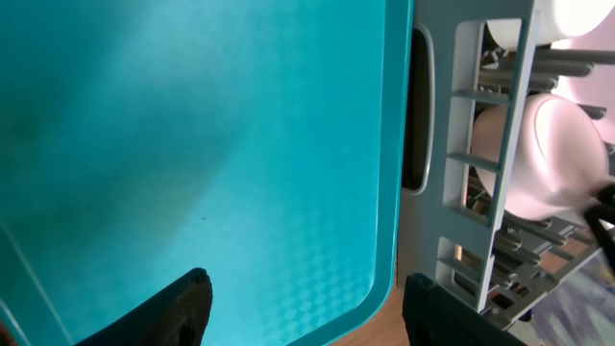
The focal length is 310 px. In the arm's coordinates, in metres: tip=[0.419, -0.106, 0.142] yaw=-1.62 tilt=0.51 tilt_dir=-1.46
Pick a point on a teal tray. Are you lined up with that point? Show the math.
Teal tray: pixel (204, 113)
Where the gripper would land: (203, 153)
Error right in the picture ~ 0.003 m
Error up in the picture ~ 0.027 m
Picture right, in the arm's axes = (cos(yaw), sin(yaw)) = (cos(-1.62), sin(-1.62)) = (-0.049, -0.999)
Picture up, in the arm's axes = (-sin(yaw), cos(yaw)) = (0.999, -0.049)
Move = error right * picture right + error up * picture up = 0.003 * (-0.049, -0.999) + 0.027 * (0.999, -0.049) = (0.027, -0.004) m
Goal = tip + move = (0.419, -0.106) + (0.027, -0.004) = (0.446, -0.110) m
Distance to move = sqrt(0.027**2 + (-0.004)**2) = 0.027 m
Lined up (within 0.02 m)? 0.027 >= 0.02, so no
